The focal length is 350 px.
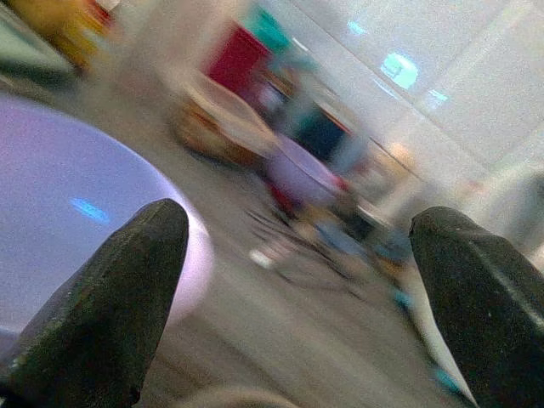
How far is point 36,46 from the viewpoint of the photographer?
1.147ft

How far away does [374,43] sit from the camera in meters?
0.647

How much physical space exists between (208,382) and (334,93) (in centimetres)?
57.4

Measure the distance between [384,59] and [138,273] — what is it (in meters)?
0.687

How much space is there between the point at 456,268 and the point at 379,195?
558mm

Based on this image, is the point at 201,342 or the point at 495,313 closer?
the point at 495,313

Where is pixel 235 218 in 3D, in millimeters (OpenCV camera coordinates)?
(-42, 20, 379)

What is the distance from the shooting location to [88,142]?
0.211 m

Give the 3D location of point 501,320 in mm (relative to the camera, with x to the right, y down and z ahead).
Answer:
(43, 22, 64)

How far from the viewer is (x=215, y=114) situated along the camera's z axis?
416mm

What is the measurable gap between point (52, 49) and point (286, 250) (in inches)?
13.19

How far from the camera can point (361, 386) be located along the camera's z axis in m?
0.289

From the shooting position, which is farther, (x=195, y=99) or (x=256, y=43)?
(x=256, y=43)

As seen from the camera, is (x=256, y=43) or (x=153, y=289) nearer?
(x=153, y=289)

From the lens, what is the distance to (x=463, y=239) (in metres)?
0.076

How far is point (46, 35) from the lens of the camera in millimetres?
378

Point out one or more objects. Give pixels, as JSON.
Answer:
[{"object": "bowl", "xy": [59, 213]}]

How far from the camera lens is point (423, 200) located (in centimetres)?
62.2
